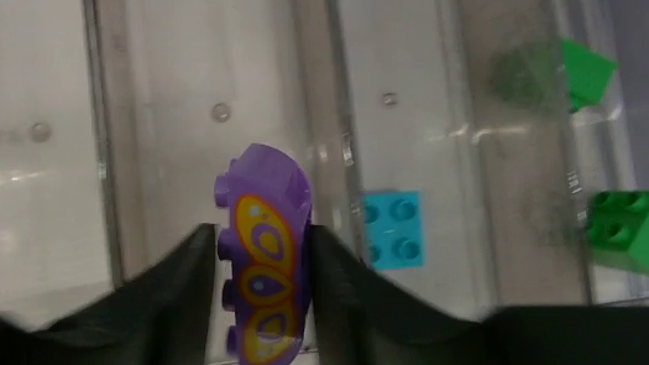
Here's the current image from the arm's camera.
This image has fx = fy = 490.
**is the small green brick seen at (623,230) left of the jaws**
no

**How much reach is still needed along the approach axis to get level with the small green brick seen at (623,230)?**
3.4 centimeters in the pointing direction.

